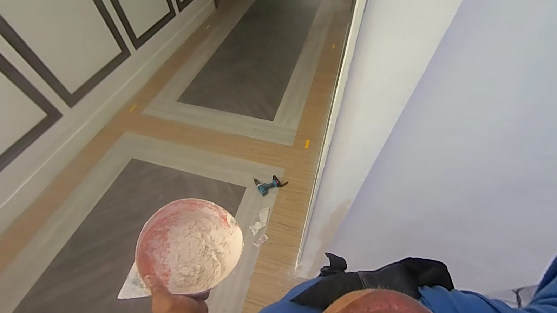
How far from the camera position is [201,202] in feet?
1.921

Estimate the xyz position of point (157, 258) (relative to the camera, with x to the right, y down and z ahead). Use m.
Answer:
(-0.256, 0.215, 0.506)

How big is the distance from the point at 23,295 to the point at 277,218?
6.397 ft

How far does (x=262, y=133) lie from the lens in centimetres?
268.0

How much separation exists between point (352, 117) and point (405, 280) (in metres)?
0.300

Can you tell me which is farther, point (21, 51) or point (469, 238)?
point (21, 51)

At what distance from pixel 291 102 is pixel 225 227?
2.387 metres

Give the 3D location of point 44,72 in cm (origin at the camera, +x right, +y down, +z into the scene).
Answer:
(-196.9, -70.5, 201.9)

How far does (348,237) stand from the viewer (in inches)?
39.99

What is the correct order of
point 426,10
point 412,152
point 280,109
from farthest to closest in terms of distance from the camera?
point 280,109
point 412,152
point 426,10

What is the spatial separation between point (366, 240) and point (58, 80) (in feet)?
9.186

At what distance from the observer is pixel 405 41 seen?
0.346 m

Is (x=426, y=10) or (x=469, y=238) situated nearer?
(x=426, y=10)

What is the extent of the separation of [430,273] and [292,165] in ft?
6.985

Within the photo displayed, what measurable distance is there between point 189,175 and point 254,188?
0.638m

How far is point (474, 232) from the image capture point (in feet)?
2.215

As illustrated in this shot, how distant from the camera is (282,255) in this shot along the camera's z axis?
1.968 meters

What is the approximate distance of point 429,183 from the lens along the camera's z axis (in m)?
0.777

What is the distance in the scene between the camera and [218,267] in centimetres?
55.2

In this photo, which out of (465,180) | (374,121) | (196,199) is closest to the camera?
(374,121)

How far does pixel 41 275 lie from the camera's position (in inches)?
71.20

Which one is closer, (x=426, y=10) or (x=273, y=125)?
(x=426, y=10)

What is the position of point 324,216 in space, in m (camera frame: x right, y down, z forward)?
(0.168, 0.217, 0.870)
